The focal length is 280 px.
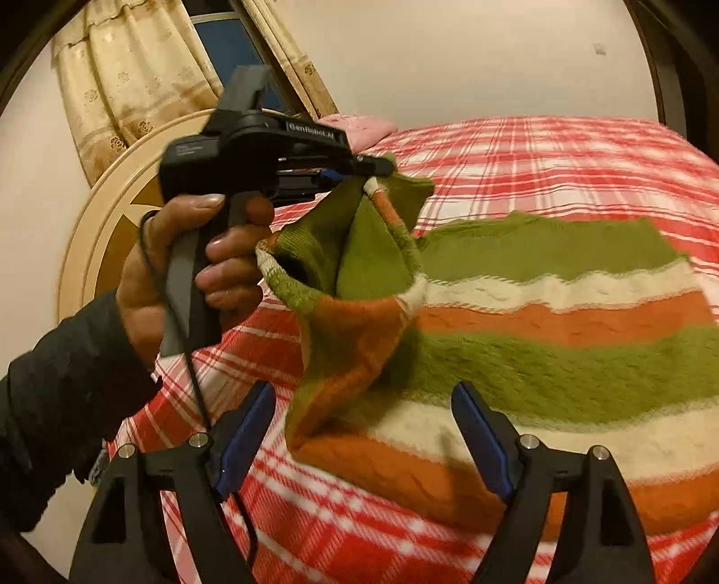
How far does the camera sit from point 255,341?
0.968 feet

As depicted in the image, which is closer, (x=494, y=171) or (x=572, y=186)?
(x=572, y=186)

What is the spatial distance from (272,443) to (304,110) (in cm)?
184.1

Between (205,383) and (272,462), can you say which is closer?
(272,462)

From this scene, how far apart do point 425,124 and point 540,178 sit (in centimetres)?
157.2

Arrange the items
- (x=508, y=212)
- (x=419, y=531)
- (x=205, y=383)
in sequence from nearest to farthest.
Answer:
(x=419, y=531), (x=205, y=383), (x=508, y=212)

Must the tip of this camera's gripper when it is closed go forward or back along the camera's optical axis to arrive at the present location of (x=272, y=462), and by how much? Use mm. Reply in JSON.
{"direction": "forward", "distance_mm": 42}

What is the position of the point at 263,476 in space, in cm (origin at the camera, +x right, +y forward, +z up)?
(-7.2, 16.5, -12.1)

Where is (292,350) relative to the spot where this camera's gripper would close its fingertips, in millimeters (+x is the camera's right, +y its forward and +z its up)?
(-68, 129, -3)

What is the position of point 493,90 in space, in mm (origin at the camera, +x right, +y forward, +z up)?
(869, 1234, 1448)

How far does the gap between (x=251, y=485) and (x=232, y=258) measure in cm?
15.9

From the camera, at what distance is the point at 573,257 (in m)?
0.192

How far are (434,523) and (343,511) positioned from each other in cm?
5.4

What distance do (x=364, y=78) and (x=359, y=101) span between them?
18.5 cm

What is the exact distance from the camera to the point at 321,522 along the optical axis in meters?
0.128

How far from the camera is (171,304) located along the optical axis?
13.2 centimetres

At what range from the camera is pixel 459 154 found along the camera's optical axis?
0.603 m

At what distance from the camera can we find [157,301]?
143 mm

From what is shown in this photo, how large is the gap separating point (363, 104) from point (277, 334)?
6.159 feet

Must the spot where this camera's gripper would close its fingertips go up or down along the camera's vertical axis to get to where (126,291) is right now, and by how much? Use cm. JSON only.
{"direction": "up", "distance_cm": 4.8}

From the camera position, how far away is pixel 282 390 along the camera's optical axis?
0.734 ft

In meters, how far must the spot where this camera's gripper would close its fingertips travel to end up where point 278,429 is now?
0.108

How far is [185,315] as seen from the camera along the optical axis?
0.441ft

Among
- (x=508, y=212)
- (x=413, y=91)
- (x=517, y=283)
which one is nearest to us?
(x=517, y=283)

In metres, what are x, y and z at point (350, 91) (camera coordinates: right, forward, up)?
(-0.077, 1.454, 1.482)

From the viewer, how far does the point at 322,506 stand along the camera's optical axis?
0.445ft
